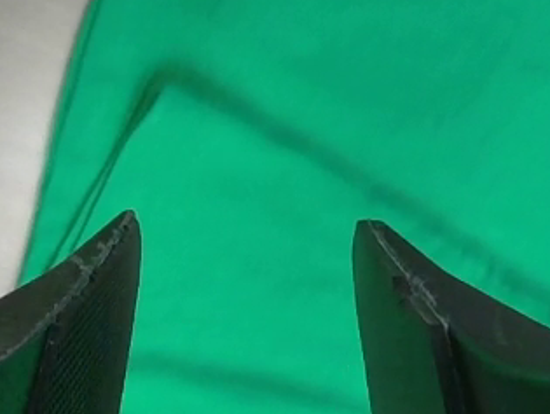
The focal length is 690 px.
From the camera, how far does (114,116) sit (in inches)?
9.84

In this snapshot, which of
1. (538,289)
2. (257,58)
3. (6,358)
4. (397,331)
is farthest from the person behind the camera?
(538,289)

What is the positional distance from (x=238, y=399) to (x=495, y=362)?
276mm

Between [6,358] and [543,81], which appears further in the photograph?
[543,81]

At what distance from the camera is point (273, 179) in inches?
11.11

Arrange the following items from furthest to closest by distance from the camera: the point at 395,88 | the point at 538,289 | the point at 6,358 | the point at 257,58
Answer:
the point at 538,289
the point at 395,88
the point at 257,58
the point at 6,358

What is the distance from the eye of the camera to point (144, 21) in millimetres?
236

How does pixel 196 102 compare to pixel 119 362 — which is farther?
pixel 196 102

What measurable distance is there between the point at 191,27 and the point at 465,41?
114 mm

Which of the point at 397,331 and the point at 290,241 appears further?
the point at 290,241

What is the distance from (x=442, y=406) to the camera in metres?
0.084

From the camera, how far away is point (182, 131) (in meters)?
0.261

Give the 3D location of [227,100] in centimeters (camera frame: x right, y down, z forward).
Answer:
(-1.8, -4.1, 26.0)

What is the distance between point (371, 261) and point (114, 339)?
48 mm

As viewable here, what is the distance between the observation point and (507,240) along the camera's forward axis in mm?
337

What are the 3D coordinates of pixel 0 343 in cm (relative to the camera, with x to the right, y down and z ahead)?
(-3.2, 1.6, 8.1)

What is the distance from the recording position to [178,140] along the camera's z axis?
0.262m

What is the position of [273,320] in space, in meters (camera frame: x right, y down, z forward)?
(-0.001, 0.051, 0.318)

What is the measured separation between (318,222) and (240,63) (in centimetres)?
8.2

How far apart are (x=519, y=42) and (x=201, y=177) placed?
14.5cm

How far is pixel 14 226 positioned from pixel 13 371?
0.203 metres

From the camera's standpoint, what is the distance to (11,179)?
251 mm

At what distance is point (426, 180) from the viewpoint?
0.306m
